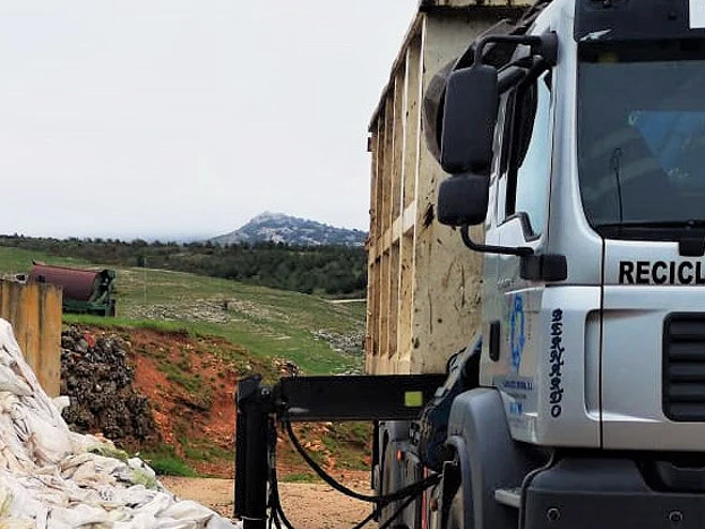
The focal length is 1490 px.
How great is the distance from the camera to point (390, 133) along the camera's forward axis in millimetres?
11672

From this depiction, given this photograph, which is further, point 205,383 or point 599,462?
point 205,383

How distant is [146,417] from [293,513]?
31.4ft

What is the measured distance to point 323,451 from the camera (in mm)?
26606

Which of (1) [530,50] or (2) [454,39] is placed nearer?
(1) [530,50]

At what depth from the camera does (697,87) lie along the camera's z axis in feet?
19.3

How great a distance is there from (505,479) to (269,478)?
291cm

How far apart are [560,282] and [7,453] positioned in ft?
21.7

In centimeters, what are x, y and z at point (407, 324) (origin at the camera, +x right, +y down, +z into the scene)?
(35, 39, 976)

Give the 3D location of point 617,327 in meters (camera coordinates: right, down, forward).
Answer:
(0.94, 0.23, 5.52)

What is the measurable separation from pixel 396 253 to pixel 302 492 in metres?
8.51

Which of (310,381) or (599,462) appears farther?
(310,381)

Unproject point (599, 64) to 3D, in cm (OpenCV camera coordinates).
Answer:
(94, -77, 596)

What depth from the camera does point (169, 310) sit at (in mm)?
45601

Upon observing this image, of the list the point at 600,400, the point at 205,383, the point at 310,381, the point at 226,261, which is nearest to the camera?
the point at 600,400

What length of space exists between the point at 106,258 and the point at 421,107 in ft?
212

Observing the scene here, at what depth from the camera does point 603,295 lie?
5.55 m

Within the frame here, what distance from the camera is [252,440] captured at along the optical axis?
848 centimetres

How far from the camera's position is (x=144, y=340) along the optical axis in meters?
30.9

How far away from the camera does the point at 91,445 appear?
1264cm

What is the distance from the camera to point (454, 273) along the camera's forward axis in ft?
30.7

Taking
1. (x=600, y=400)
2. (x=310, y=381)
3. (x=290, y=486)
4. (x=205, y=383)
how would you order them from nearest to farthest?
(x=600, y=400), (x=310, y=381), (x=290, y=486), (x=205, y=383)

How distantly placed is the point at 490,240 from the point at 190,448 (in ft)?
62.6
